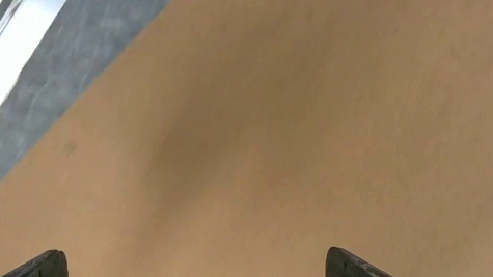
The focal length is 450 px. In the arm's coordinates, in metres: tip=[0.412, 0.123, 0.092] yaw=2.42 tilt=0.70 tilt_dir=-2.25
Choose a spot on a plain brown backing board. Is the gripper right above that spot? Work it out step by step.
Plain brown backing board: pixel (368, 104)
Spot straight below the gripper: (201, 216)
Offset right in the picture ≈ 0.076 m
Offset up in the picture ≈ 0.053 m
Picture right, in the arm's axes = (cos(yaw), sin(yaw)) = (cos(2.42), sin(2.42)) = (-0.751, 0.661)
Picture up, in the arm's axes = (-sin(yaw), cos(yaw)) = (-0.661, -0.751)
Move = offset right × picture right + offset up × picture up = 0.076 × (-0.751, 0.661) + 0.053 × (-0.661, -0.751) = (-0.092, 0.010) m
New position = tip + move = (0.412, 0.123) + (-0.092, 0.010) = (0.320, 0.133) m
Distance to move = √((-0.092)² + 0.010²) = 0.093 m
Lined up (within 0.02 m)? 0.093 ≥ 0.02, so no
